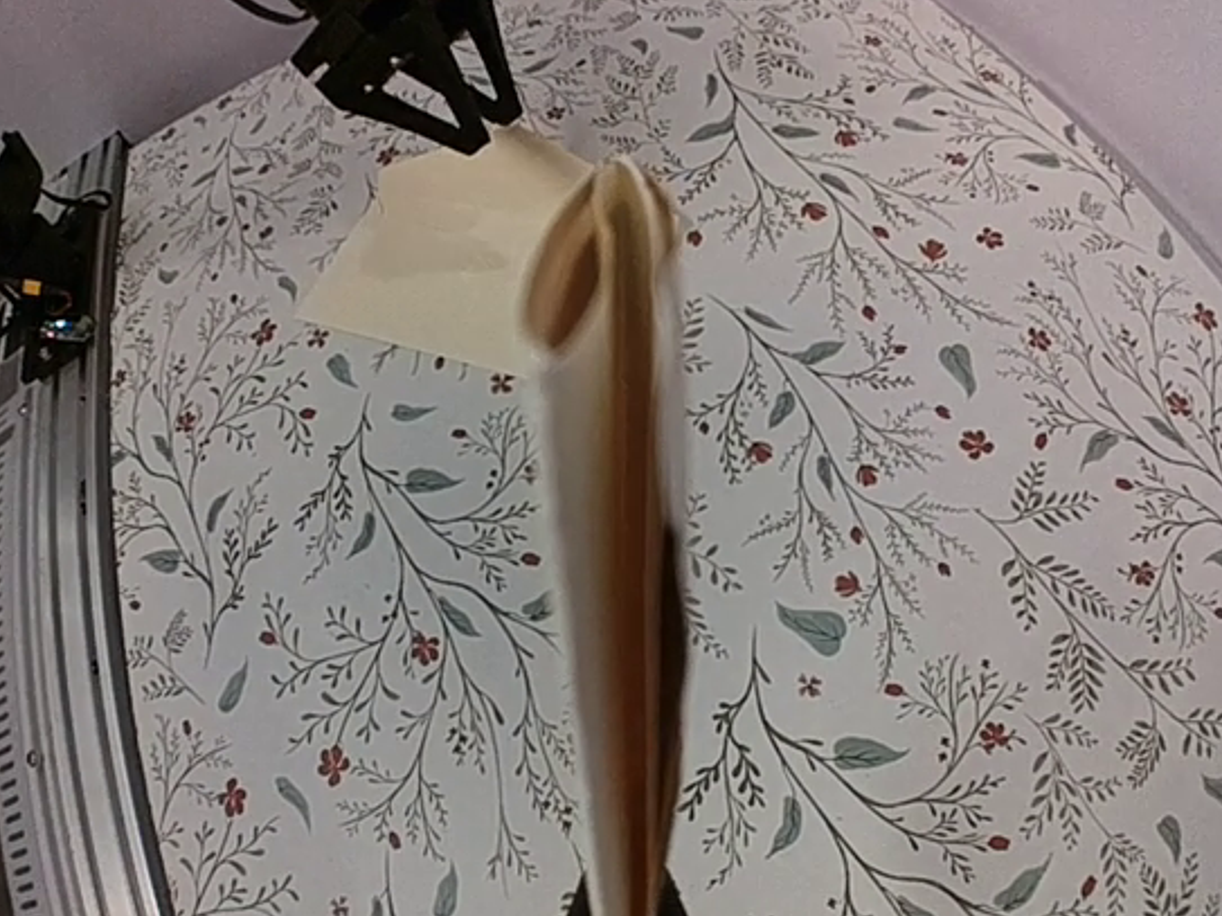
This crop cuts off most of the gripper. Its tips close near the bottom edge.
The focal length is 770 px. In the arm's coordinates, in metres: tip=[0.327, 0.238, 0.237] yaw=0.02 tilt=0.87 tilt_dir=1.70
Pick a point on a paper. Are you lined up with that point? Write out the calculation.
Paper: at (428, 275)
Going straight down, the gripper lands at: (698, 840)
Error right in the image: about -0.145 m
Error up in the image: about 0.319 m
Image right, in the arm's axes = (cos(yaw), sin(yaw)) = (cos(0.02), sin(0.02)) = (1.000, 0.020)
Image up, in the arm's axes = (-sin(yaw), cos(yaw)) = (-0.020, 1.000)
Move = error right * image right + error up * image up = -0.145 * (1.000, 0.020) + 0.319 * (-0.020, 1.000) = (-0.151, 0.316) m
Goal = tip + move = (0.327, 0.238) + (-0.151, 0.316) = (0.176, 0.554) m
Length of the move = sqrt((-0.151)^2 + 0.316^2) = 0.350 m
Lined up (within 0.02 m)? 0.350 >= 0.02, so no
